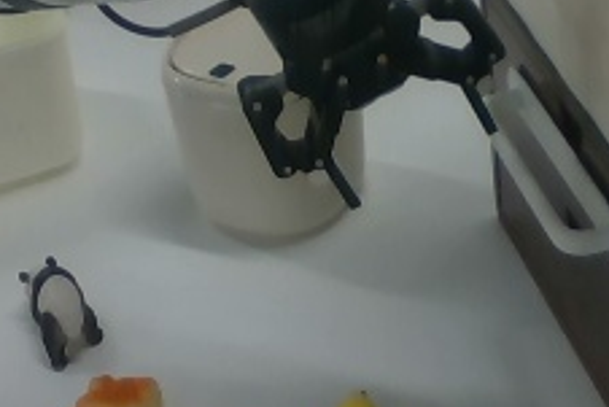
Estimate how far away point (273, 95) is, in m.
0.926
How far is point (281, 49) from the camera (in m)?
0.894
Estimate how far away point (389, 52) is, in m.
0.907
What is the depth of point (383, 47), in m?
0.911
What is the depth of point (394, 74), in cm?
92.5
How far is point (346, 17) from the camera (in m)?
0.872
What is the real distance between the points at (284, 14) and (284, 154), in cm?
10.3
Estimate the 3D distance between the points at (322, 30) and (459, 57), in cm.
10.9
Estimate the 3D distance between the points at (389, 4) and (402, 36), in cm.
2.9
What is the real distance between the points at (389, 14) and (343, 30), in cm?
4.2
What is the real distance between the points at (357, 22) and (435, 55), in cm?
7.3
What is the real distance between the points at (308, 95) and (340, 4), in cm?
7.5
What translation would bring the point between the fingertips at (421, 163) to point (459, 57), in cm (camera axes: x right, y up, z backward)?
2.0, 6.1, 2.9
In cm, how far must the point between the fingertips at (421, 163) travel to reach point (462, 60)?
7.1
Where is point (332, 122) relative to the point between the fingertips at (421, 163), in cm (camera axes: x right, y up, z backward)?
-5.4, 2.4, 4.6
